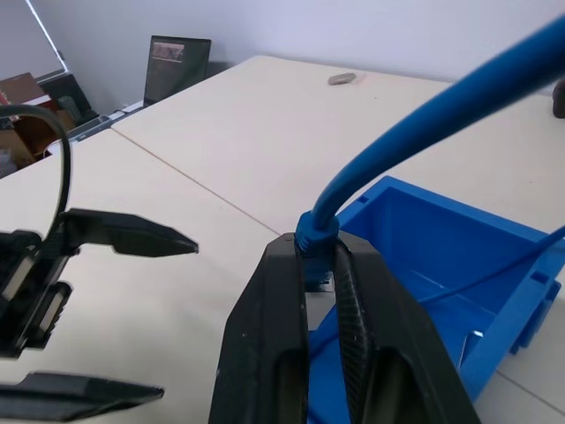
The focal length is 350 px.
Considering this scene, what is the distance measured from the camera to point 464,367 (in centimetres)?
15.0

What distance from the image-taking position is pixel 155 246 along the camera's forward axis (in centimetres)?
19.2

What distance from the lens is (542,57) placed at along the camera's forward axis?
40mm

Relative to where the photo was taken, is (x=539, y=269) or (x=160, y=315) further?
(x=160, y=315)

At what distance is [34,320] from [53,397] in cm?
4.5

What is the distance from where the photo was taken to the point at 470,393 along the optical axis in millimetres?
140

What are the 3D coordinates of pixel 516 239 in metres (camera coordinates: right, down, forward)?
(0.135, 0.016, 0.194)

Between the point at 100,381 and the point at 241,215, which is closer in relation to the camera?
the point at 100,381

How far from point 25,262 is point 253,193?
0.290 m

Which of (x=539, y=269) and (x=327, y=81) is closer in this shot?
(x=539, y=269)

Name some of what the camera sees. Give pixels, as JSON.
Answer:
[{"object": "blue cable", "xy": [415, 132]}]

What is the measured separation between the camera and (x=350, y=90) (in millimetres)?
603

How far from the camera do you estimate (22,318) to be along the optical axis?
15.9 cm

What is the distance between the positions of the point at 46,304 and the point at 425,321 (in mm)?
180

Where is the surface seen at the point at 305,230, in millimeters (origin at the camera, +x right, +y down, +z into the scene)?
(7, 4, 87)

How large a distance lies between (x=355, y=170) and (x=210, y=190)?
40.6cm

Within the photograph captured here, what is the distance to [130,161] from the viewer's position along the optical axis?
22.50 inches

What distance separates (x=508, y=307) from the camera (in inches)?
6.53
